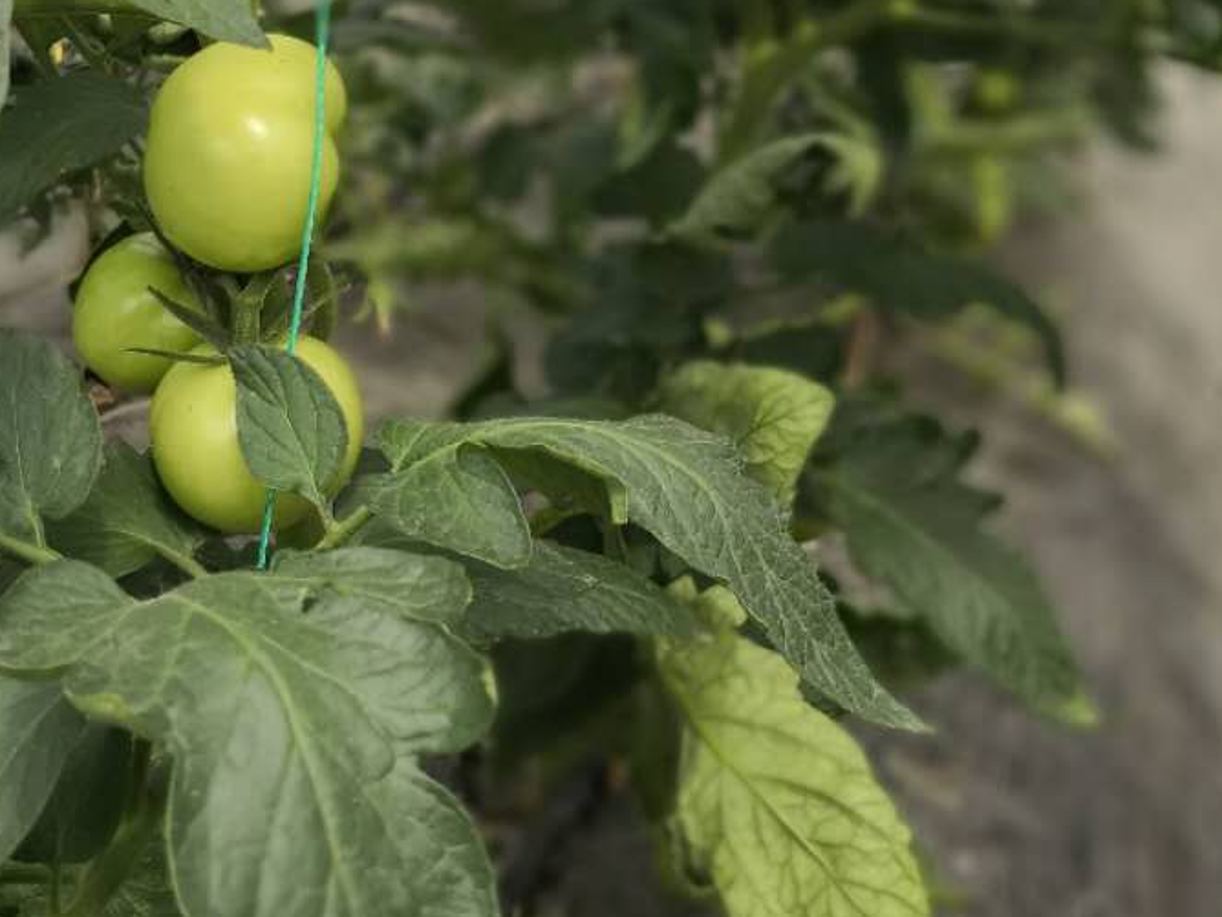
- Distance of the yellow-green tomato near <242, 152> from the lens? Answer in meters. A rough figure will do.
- 0.83 m.
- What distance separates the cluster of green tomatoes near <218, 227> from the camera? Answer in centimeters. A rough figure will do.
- 84 cm.
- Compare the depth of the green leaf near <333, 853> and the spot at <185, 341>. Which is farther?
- The spot at <185, 341>.
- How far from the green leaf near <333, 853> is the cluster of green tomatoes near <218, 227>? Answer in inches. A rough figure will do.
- 8 in.
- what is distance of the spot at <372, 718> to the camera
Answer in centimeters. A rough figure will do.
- 71 cm.
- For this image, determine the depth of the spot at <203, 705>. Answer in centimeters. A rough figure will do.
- 70 cm.
